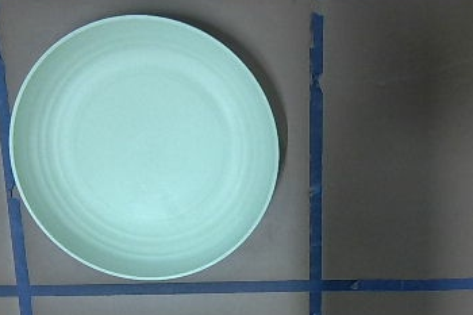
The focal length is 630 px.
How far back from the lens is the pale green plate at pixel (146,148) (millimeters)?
488 mm from the camera.
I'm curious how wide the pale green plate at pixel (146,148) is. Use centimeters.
It measures about 20.0 cm.
